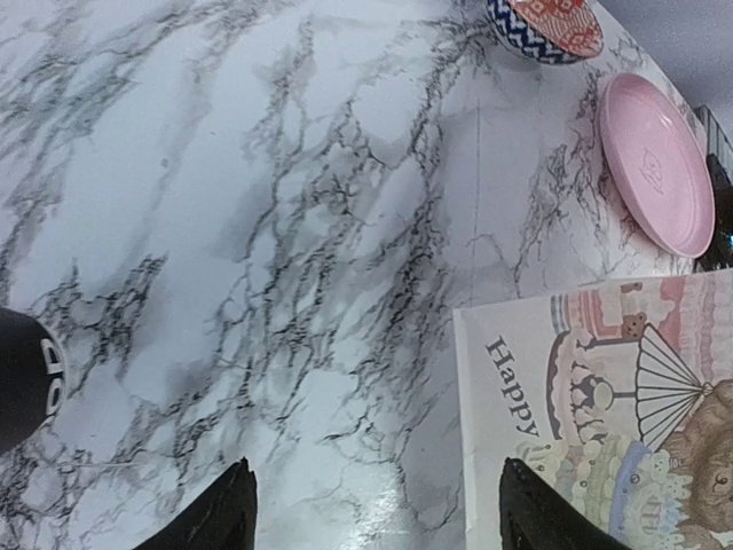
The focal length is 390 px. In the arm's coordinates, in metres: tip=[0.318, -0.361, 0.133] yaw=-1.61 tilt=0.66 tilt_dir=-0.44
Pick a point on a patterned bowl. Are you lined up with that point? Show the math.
Patterned bowl: pixel (574, 34)
Going straight down, the gripper lands at: (318, 414)
Gap right in the image ≈ 0.217 m
Gap up in the image ≈ 0.304 m
Image right, in the arm's axes = (cos(yaw), sin(yaw)) = (cos(-1.61), sin(-1.61)) = (-0.039, -0.999)
Image up, in the arm's axes = (-sin(yaw), cos(yaw)) = (0.999, -0.039)
Move = gap right × image right + gap up × image up = 0.217 × (-0.039, -0.999) + 0.304 × (0.999, -0.039) = (0.295, -0.229) m
Target = tip + move = (0.318, -0.361) + (0.295, -0.229) = (0.613, -0.590) m
Distance to move = √(0.295² + (-0.229)²) = 0.373 m
Lined up (within 0.02 m)? 0.373 ≥ 0.02, so no
